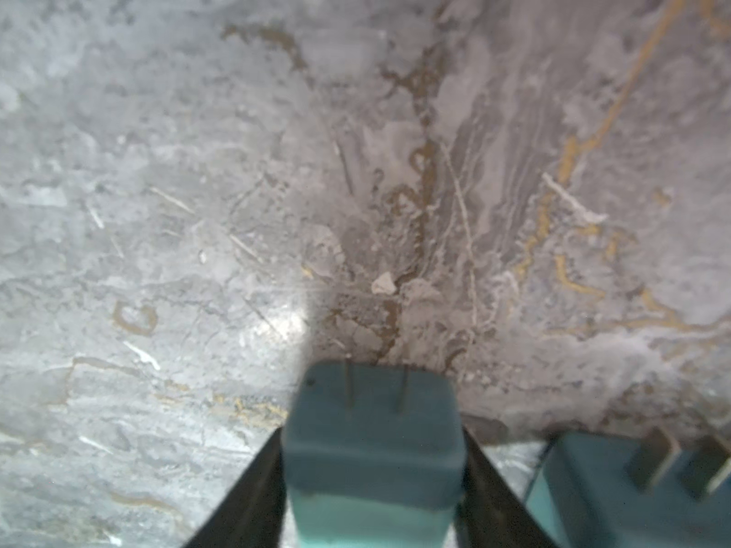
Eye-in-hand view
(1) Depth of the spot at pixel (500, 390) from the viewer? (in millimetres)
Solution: approximately 85mm
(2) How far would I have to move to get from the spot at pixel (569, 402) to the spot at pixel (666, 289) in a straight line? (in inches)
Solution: approximately 1.4in
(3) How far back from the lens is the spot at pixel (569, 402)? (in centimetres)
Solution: approximately 8.4cm
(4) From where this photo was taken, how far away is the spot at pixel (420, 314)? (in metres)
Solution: approximately 0.079m
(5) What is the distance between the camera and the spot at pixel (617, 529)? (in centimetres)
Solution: approximately 6.7cm
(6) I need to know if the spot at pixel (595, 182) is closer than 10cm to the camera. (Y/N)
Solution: Y
